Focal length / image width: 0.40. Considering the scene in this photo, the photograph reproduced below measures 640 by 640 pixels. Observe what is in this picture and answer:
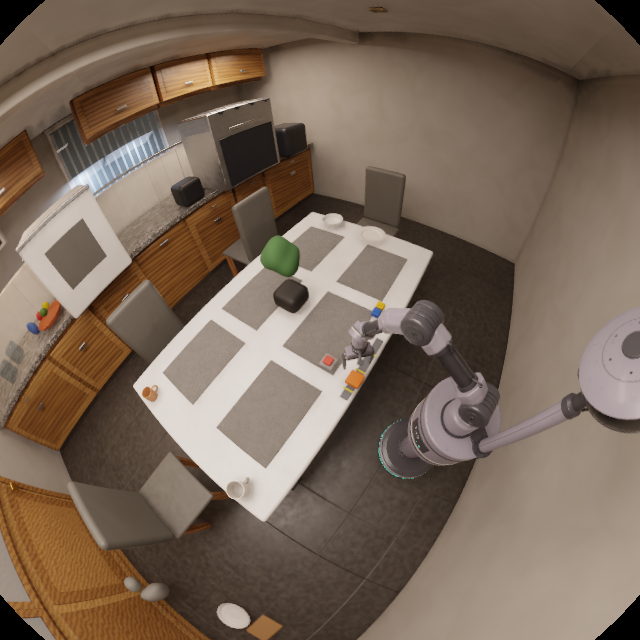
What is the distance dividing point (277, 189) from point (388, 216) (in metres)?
1.66

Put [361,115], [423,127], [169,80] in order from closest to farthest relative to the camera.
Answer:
[169,80], [423,127], [361,115]

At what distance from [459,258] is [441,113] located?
183.3cm

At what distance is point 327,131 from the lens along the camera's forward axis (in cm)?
297.2

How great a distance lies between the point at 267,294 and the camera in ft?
5.43

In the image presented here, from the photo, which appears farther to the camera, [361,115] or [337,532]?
[361,115]

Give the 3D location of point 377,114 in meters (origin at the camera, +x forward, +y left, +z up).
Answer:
(2.419, -0.726, 2.596)

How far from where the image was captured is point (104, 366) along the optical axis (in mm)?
1963

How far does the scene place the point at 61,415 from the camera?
1530mm

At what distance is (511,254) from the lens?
8.909 feet

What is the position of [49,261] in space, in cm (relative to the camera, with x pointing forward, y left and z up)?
(104.0, 194.2, 42.0)

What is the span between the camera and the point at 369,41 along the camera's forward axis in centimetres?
162.2

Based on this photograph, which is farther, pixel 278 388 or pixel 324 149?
pixel 324 149

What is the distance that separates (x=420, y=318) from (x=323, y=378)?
78.6 cm

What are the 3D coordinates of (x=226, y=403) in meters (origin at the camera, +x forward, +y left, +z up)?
(1.235, 0.495, -0.442)

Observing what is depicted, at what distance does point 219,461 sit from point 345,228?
1921 mm

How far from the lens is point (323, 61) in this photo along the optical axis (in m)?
2.08

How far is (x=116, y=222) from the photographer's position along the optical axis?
6.822 feet

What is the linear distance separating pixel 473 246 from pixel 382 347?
2.67 m

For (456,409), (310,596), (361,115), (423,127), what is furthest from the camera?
(361,115)

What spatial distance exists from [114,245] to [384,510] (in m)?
2.87

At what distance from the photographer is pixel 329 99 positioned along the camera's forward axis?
253.7cm

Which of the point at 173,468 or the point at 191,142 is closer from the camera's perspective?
the point at 173,468
